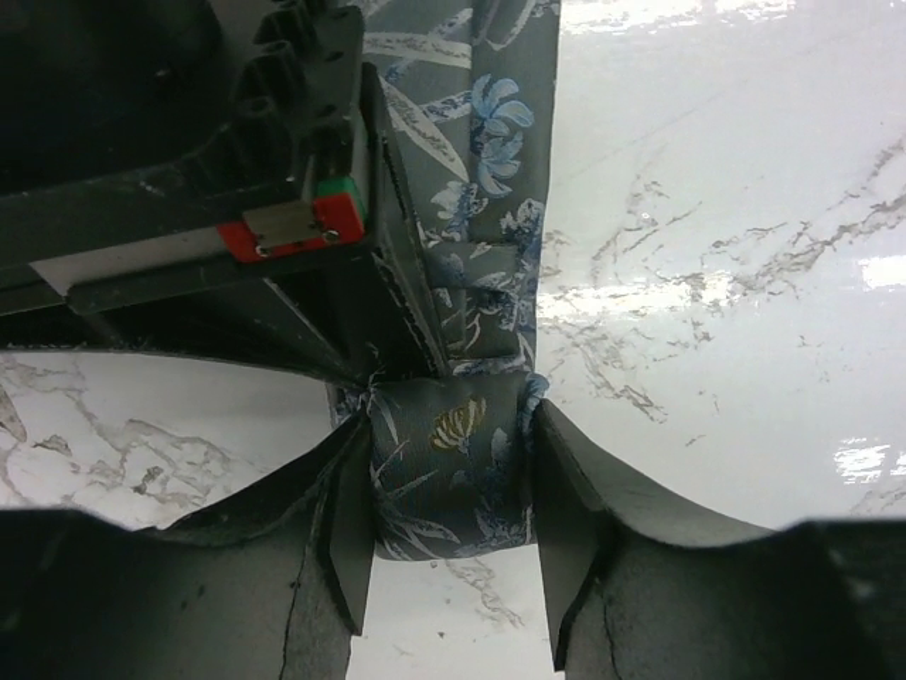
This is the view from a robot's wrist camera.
What's the distance from my viewpoint to the roll at pixel (450, 475)? Measure in centimeters.
Answer:
~13.0 cm
